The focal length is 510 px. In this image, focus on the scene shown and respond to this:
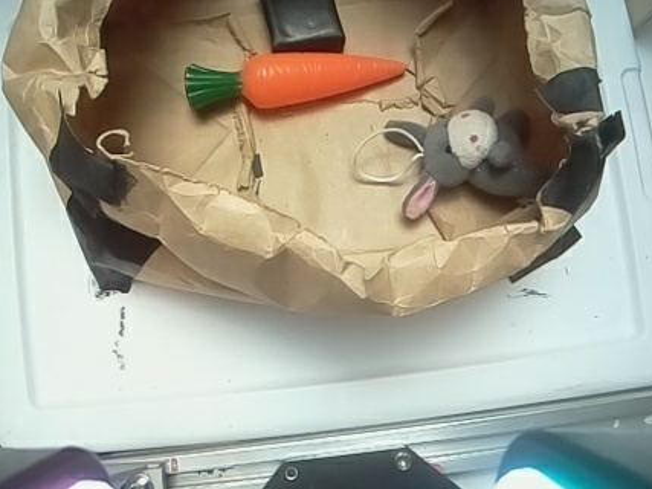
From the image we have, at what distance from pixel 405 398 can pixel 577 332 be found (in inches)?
4.57

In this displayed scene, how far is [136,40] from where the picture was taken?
1.023 ft

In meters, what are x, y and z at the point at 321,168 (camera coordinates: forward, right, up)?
(0.310, -0.003, 0.046)

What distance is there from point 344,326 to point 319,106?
0.443 ft

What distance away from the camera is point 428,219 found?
302 mm

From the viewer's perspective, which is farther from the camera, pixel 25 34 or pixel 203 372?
pixel 203 372

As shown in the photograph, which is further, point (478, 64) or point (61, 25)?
point (478, 64)

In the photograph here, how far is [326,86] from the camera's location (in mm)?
305

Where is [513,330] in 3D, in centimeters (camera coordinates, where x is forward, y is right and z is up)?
(31.0, 11.5, -5.2)

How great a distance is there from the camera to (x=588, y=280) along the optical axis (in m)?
0.32

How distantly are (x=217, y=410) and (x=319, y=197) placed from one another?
0.14 meters

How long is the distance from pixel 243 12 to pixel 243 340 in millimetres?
201

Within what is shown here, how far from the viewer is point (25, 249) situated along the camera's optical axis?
30.2cm

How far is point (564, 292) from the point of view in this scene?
1.040ft

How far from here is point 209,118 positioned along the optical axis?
1.014 feet

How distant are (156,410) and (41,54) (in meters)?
0.20

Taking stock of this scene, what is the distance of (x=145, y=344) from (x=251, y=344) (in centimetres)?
6.4

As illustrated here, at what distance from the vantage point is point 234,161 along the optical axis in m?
0.31

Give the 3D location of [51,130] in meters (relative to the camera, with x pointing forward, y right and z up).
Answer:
(0.200, -0.112, 0.047)

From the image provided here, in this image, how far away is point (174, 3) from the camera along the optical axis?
1.032 ft
